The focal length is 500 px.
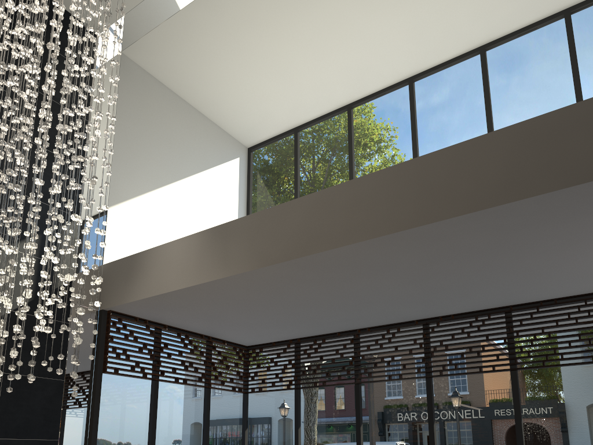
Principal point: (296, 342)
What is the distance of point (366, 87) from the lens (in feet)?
21.0

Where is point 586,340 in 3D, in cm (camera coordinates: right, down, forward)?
(268, -1, 461)

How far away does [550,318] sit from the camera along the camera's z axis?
4863 mm

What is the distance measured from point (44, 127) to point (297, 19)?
348 centimetres

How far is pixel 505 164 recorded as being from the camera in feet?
9.88

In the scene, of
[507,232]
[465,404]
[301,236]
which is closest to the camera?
[507,232]

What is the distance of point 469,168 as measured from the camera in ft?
10.3

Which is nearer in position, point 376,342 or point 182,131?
point 376,342

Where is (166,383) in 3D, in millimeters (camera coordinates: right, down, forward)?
(-1505, 472, 5781)

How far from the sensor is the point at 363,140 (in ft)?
21.3

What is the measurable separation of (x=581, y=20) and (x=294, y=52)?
306cm

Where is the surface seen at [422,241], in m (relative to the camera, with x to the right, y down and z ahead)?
(0.88, -0.71, 3.49)

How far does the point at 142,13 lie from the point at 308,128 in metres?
2.57

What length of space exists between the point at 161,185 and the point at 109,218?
967mm

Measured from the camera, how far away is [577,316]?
15.5 feet

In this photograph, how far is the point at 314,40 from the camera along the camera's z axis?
5.68 metres

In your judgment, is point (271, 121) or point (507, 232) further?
point (271, 121)

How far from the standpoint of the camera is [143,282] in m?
4.82

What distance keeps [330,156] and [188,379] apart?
355cm

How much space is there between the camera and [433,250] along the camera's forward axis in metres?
3.64

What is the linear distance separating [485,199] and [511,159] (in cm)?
27

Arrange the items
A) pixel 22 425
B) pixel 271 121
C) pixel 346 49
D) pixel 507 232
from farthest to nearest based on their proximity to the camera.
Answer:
pixel 271 121
pixel 346 49
pixel 22 425
pixel 507 232

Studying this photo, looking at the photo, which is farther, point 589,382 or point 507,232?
point 589,382
